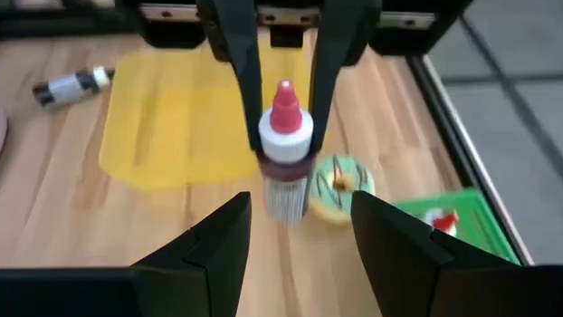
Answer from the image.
Query: In this image, is the spot at pixel (x=248, y=183) over 90 cm away from the camera?
A. Yes B. No
Result: B
Query: Tell me the distance from the viewpoint to the spot at pixel (x=387, y=200).
A. 157 cm B. 36 cm C. 75 cm D. 17 cm
Result: B
Query: How far does the camera sit from the spot at pixel (x=41, y=33)?
A. 73 cm B. 103 cm C. 52 cm D. 145 cm
Result: C
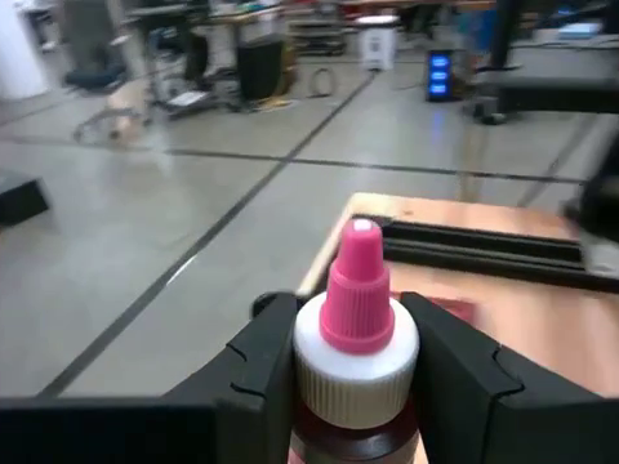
Query: In this image, is the spot at pixel (x=561, y=239) over 40 cm away from the camera?
A. No B. Yes
Result: B
Query: Tell me the distance from the viewpoint to the spot at pixel (x=528, y=280).
A. 25 cm B. 49 cm
Result: B
Query: How far does the camera sit from the spot at pixel (x=210, y=236)?
A. 767 cm B. 225 cm C. 415 cm
Result: B
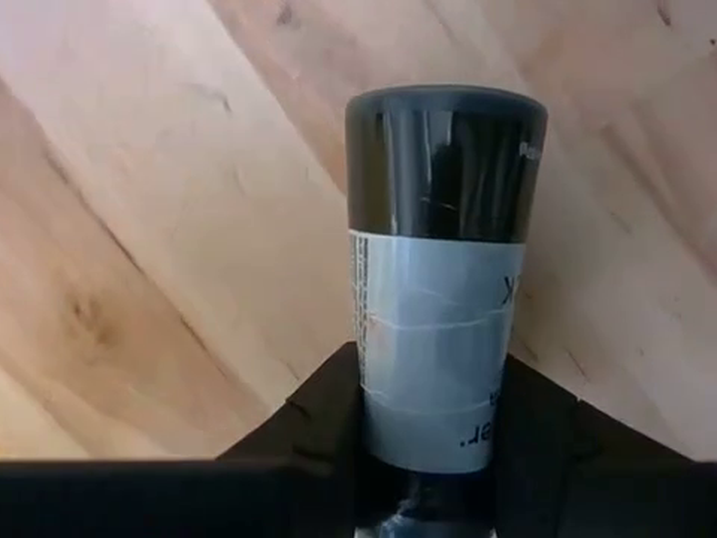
Query: In this image, is the spot at pixel (x=269, y=339) over 7 cm away from the camera?
A. Yes B. No
Result: A
Query: Tell me the distance from the viewpoint to the spot at pixel (x=408, y=275).
A. 5 cm B. 3 cm C. 7 cm
Result: C
Query: How far does the camera sit from the spot at pixel (x=453, y=280)?
A. 7 cm B. 4 cm C. 1 cm D. 2 cm
Result: A
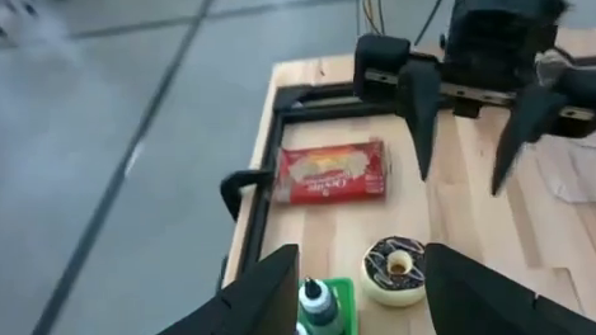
Query: In this image, is the spot at pixel (x=220, y=102) over 430 cm away from the camera?
A. Yes B. No
Result: B
Query: Tell me the distance from the viewpoint to the spot at pixel (x=13, y=197).
A. 211 cm B. 362 cm
Result: A
Query: How far does the camera sit from the spot at pixel (x=501, y=146)?
A. 40 cm B. 58 cm C. 28 cm D. 20 cm
Result: C
